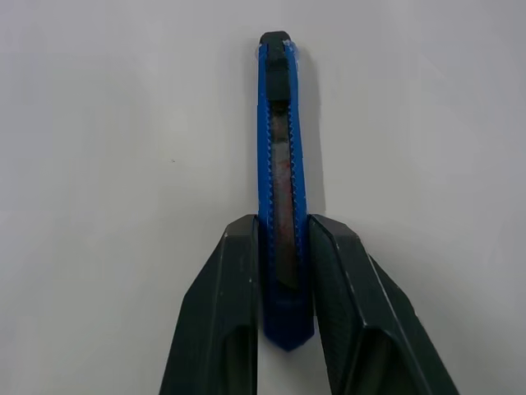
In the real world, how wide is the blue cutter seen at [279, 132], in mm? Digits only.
14
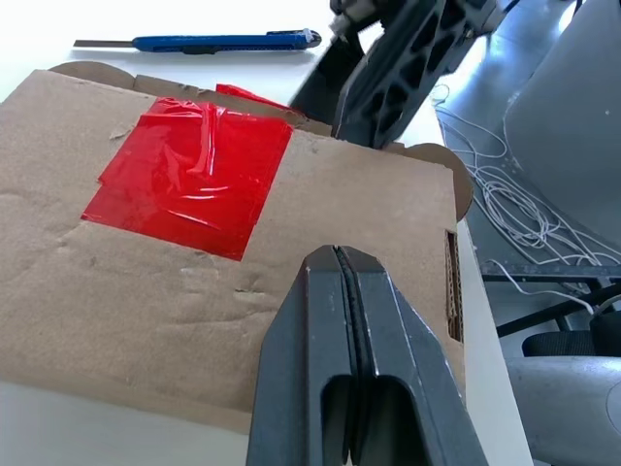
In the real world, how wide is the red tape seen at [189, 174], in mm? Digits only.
50
